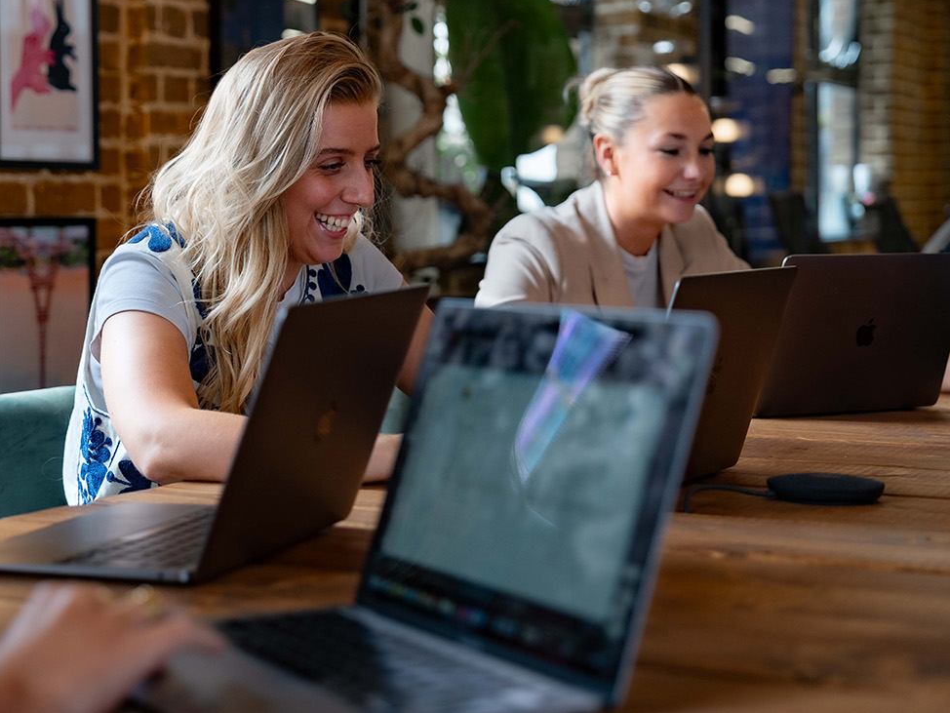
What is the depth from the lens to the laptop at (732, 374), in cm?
162.5
